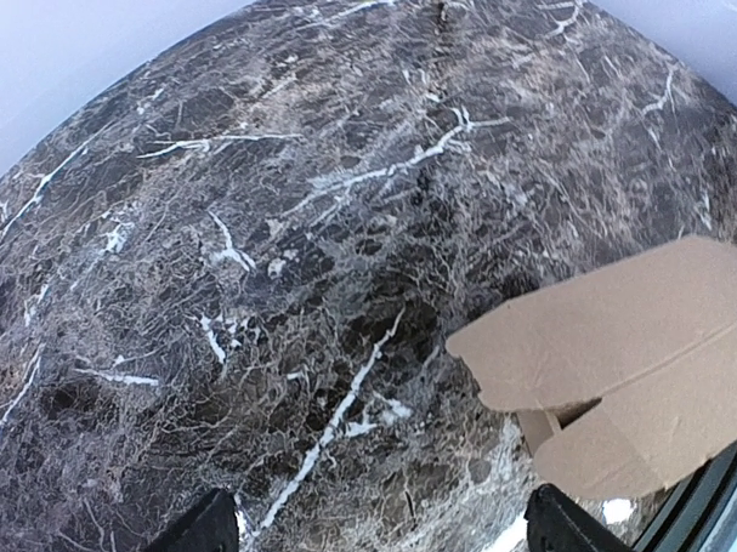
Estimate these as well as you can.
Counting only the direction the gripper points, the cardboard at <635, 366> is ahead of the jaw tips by 7.3 cm.
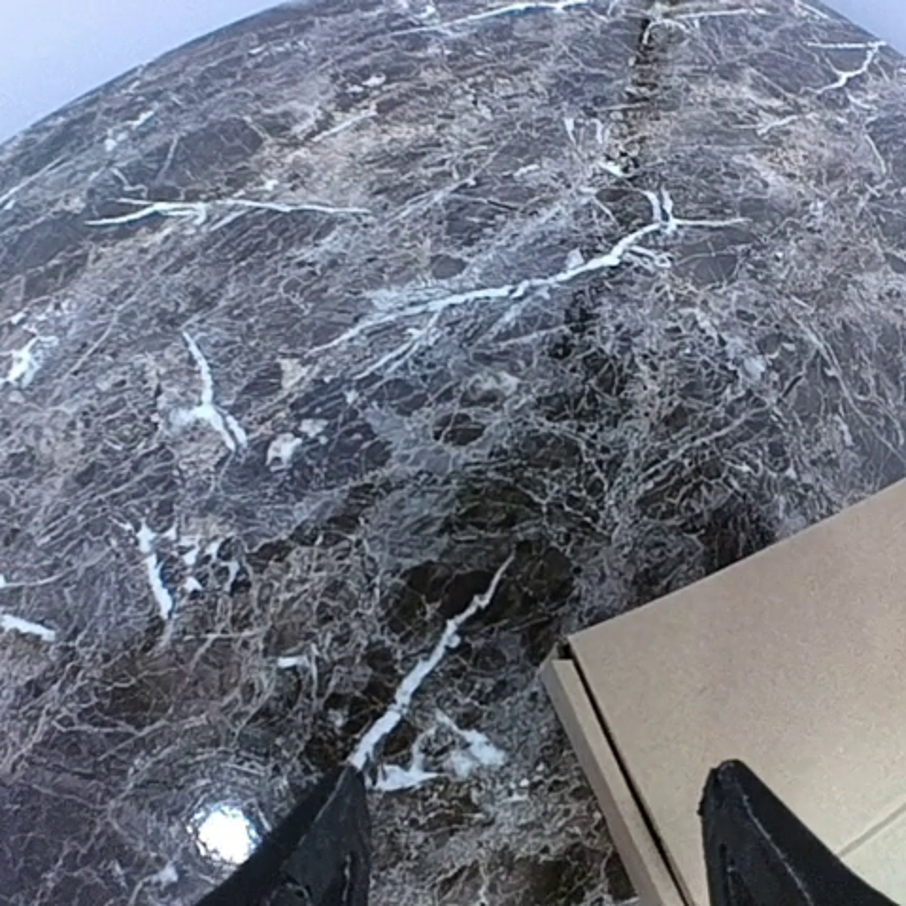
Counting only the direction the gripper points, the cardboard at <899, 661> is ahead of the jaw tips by 6.1 cm.
